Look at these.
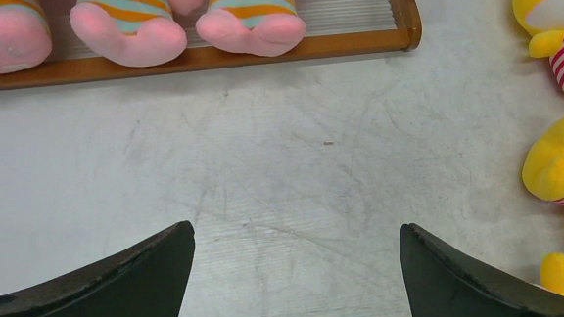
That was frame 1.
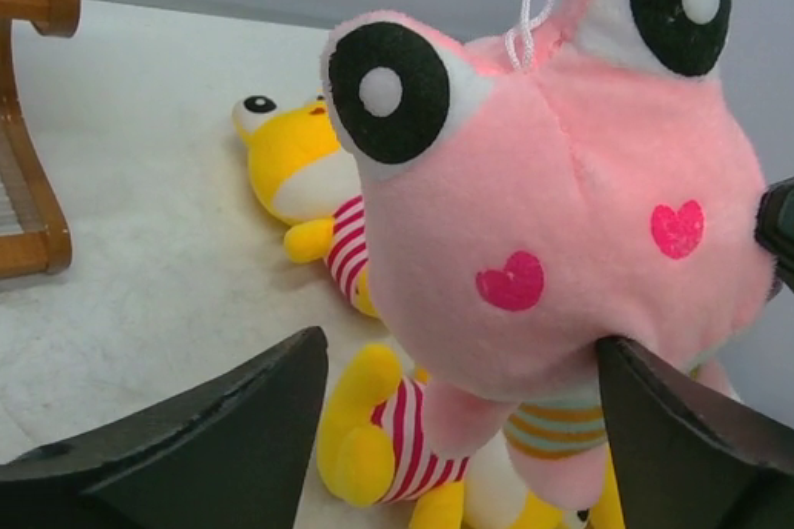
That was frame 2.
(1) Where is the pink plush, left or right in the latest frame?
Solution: right
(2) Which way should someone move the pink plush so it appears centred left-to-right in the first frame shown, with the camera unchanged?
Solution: right
